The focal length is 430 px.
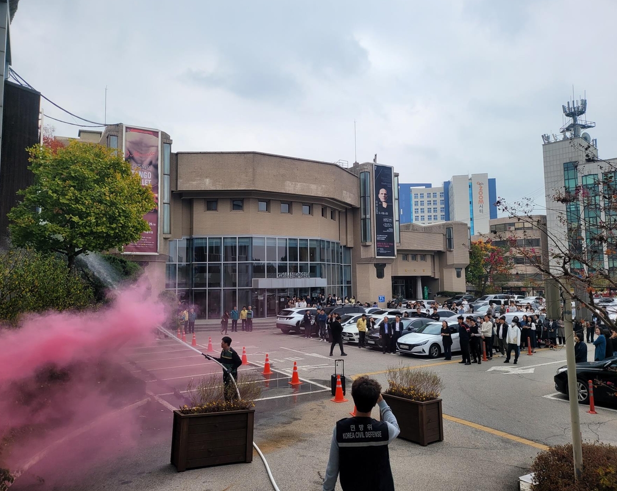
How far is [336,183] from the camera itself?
4008 cm

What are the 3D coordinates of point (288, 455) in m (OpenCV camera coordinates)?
(-0.31, 3.28, 6.75)

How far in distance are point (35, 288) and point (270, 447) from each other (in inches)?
199

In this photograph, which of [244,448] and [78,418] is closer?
[244,448]

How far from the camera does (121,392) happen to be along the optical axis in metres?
10.1

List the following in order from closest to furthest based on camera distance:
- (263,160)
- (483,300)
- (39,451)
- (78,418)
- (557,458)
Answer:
(557,458)
(39,451)
(78,418)
(263,160)
(483,300)

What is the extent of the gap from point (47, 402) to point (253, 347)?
13.7 m

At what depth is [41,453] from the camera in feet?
21.4

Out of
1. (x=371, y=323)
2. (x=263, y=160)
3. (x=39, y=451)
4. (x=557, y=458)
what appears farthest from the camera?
(x=263, y=160)

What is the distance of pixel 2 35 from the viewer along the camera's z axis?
14.9 metres

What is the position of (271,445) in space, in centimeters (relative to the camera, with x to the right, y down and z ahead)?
(-62, 335, 726)

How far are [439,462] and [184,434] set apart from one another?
12.3 ft

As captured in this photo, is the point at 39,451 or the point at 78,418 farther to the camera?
the point at 78,418

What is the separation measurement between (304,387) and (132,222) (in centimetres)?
1270

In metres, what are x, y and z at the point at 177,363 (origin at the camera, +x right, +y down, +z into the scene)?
(-4.67, 4.20, 15.44)

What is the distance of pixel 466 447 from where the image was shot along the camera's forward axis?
712 centimetres

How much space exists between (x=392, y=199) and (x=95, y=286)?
101 feet

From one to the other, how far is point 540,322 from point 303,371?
1288cm

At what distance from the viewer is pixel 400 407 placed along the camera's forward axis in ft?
24.4

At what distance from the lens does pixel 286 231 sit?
37905 millimetres

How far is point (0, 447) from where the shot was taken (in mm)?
4846

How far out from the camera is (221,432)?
20.3 feet
